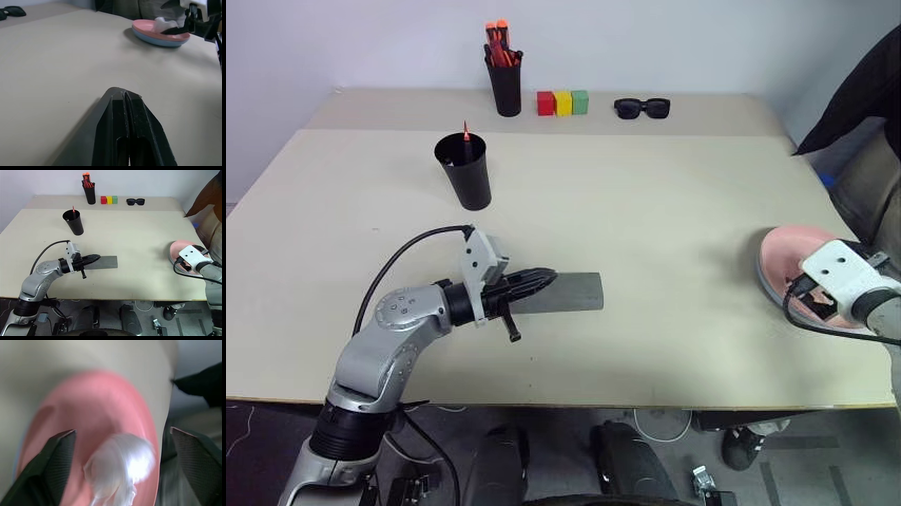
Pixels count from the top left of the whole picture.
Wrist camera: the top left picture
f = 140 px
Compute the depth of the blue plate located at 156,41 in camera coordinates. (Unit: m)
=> 0.39 meters.
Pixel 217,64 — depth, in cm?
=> 37 centimeters.
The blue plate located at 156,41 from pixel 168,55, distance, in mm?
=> 54 millimeters.
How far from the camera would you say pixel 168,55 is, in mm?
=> 372 millimeters.
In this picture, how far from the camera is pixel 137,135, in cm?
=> 6 centimeters.
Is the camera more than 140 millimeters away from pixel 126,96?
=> No.
